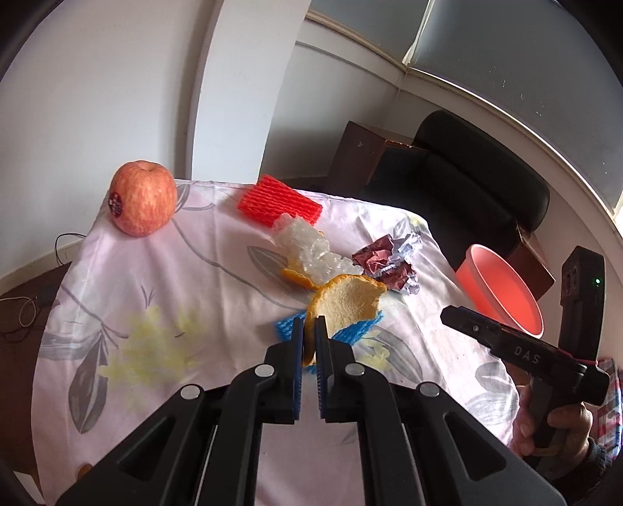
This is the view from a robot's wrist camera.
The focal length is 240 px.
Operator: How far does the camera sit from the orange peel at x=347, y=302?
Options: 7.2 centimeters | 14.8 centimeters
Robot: 14.8 centimeters
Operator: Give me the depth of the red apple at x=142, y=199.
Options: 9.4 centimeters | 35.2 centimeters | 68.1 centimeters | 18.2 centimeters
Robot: 18.2 centimeters
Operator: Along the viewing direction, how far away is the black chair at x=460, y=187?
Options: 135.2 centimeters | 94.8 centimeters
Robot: 94.8 centimeters
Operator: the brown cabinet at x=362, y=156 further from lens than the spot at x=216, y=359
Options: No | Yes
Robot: Yes
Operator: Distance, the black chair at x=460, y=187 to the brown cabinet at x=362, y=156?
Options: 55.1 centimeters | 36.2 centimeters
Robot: 55.1 centimeters
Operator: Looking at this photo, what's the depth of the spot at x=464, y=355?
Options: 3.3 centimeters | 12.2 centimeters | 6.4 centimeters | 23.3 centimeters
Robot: 23.3 centimeters
